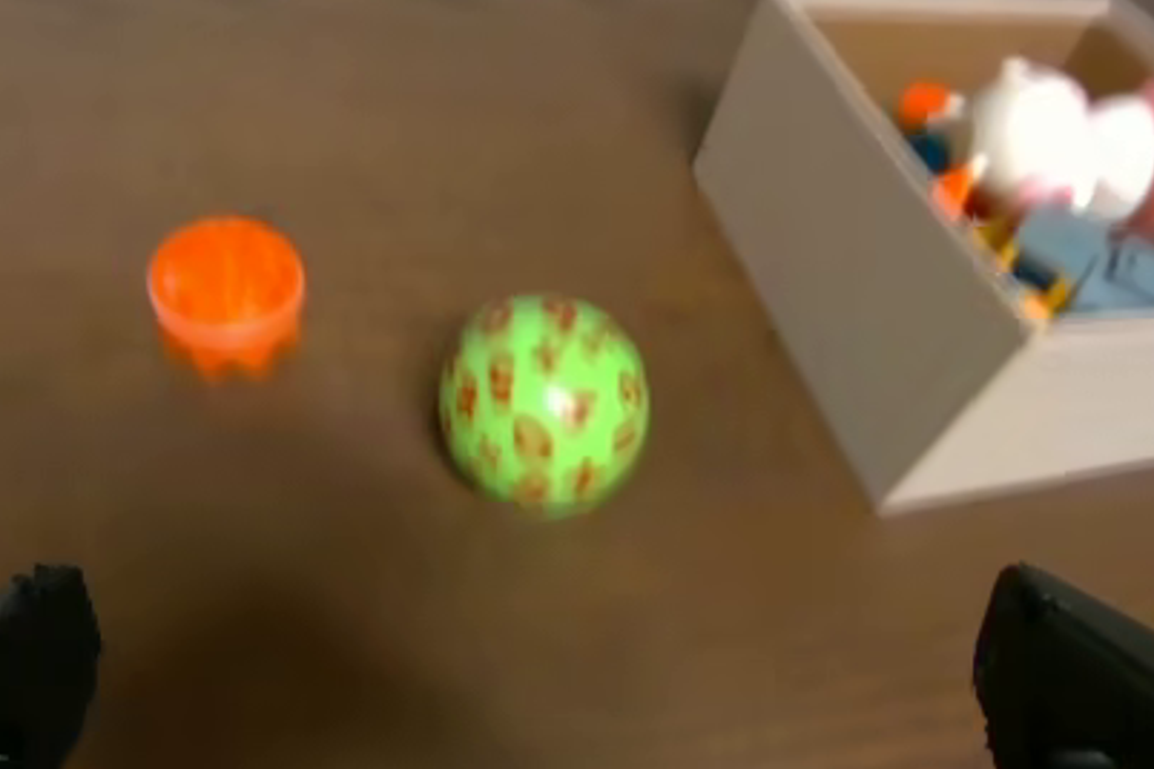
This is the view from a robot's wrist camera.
From the camera's point of view, is the orange disc or the green patterned ball farther away?
=> the orange disc
How wide is the orange disc from the gripper's point of view? Measure in centimetres. No need to be exact.
=> around 5 cm
will need to grip the green patterned ball, how wide is it
Measure in centimetres. No need to be exact.
=> around 6 cm
The green patterned ball at pixel [543, 400] is how far from the orange disc at pixel [225, 285]? Measure in centimetres. No need to be exact.
=> around 12 cm
